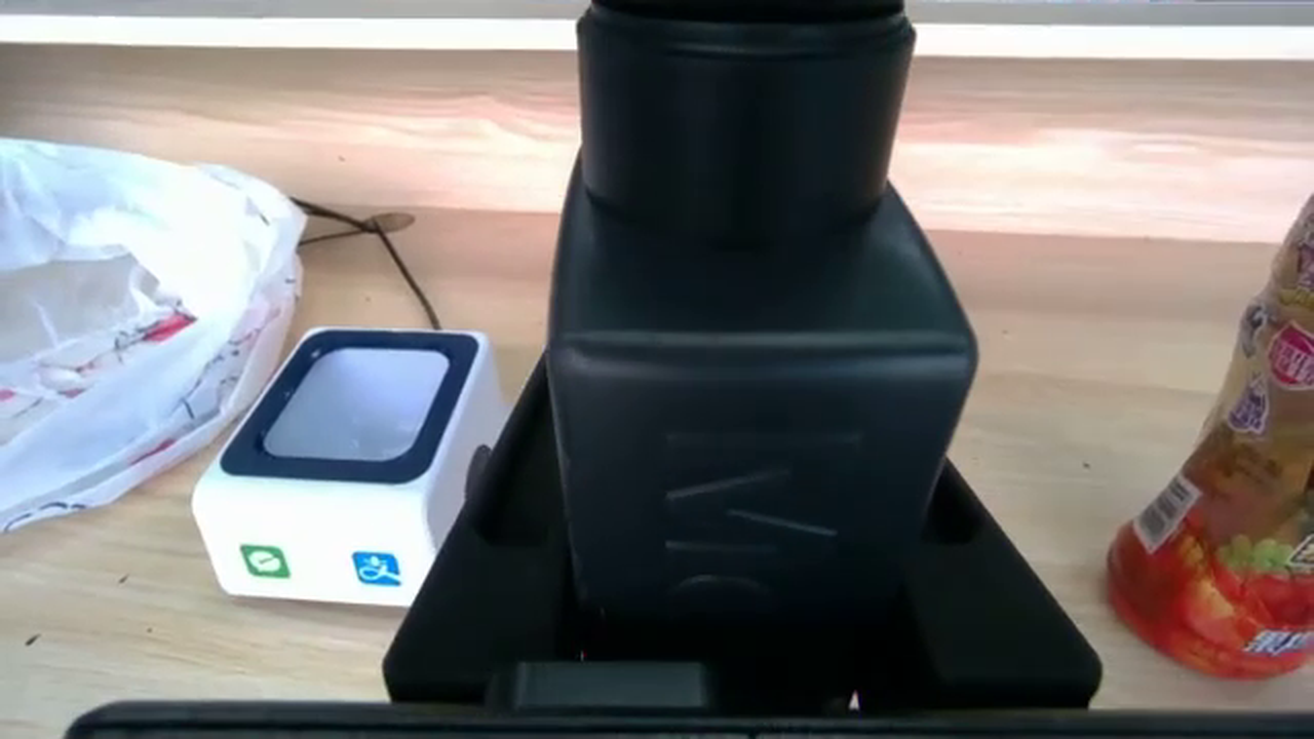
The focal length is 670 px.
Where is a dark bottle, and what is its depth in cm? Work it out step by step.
Position in the image: (764, 345)
Opposite edges: (551, 312), (961, 312)
Size in the image = 961 - 551 = 410 px
True size: about 3.6 cm
Distance = focal length * true size / size in the image = 670 * 3.6 / 410 = 5.9 cm
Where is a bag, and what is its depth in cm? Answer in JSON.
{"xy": [148, 243], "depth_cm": 49.7}
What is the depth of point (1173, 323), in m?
0.45
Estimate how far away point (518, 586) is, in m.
0.07
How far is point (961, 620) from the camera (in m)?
0.07
